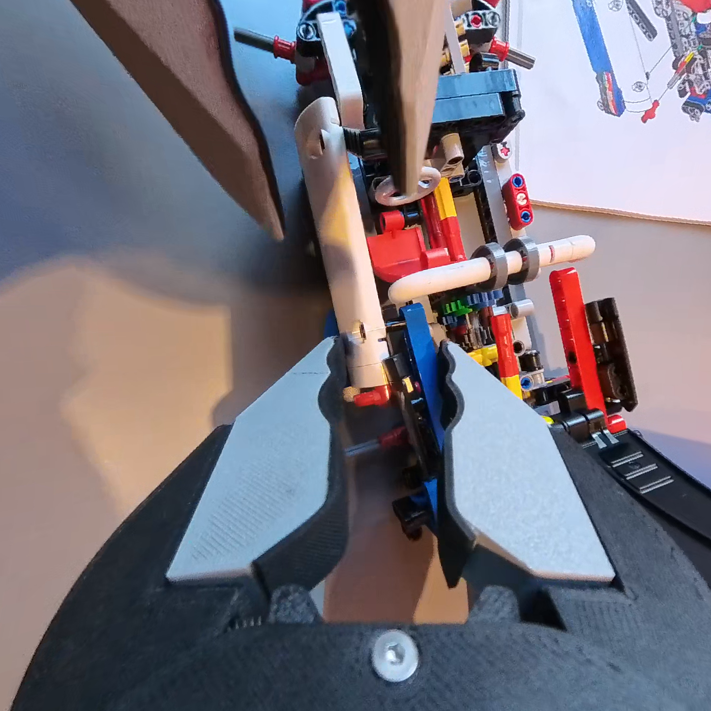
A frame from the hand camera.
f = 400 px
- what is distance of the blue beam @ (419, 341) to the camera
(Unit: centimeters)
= 14.0
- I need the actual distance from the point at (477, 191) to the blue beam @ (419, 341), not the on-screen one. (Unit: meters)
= 0.094
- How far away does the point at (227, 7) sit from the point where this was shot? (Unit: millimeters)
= 186
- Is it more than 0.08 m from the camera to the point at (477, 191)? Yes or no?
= yes
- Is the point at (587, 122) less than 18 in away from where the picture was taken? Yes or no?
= yes
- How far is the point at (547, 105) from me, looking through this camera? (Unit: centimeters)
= 20.4
